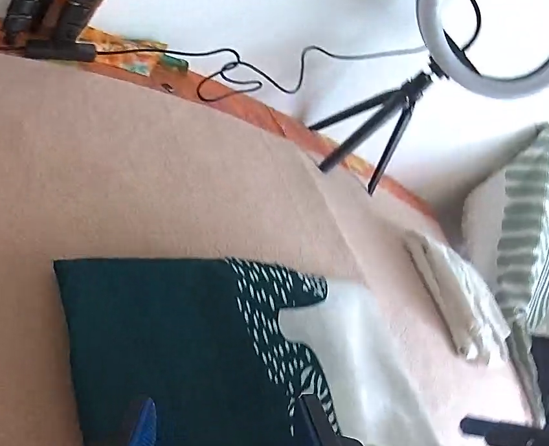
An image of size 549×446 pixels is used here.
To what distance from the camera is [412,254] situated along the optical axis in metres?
0.555

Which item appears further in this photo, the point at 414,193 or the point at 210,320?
the point at 414,193

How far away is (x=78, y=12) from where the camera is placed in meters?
0.295

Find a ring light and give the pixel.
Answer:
(502, 15)

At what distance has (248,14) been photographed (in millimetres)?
431

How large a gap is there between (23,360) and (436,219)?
909mm

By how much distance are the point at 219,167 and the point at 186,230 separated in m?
0.096

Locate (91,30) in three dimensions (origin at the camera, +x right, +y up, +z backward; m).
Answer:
(-0.181, 0.214, -0.356)

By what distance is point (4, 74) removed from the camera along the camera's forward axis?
0.245 m

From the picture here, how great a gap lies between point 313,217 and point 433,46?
285mm

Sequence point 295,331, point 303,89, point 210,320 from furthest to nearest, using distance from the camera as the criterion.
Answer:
1. point 303,89
2. point 295,331
3. point 210,320

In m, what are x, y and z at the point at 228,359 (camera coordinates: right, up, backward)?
(-0.022, -0.068, -0.191)

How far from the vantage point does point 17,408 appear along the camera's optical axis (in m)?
0.122

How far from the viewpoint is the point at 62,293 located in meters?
0.168

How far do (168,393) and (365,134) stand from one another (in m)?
0.433

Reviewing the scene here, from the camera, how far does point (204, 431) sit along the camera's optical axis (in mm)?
163

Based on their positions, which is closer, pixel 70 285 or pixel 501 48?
pixel 70 285

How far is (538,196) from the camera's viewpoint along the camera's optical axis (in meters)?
0.830

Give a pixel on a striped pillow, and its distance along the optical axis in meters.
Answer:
(531,235), 0.826 meters
